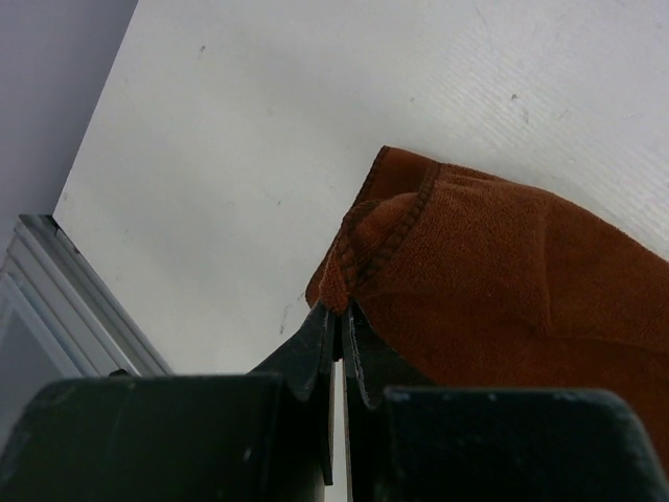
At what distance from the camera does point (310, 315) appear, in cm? It's 12.3 cm away.
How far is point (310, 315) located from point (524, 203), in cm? Roughly 12.0 cm in a straight line.
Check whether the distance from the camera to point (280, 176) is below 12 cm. no
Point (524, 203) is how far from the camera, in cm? The camera is 18.7 cm from point (524, 203).
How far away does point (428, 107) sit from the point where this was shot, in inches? It's 9.2 in away.
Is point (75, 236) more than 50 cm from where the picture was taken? no
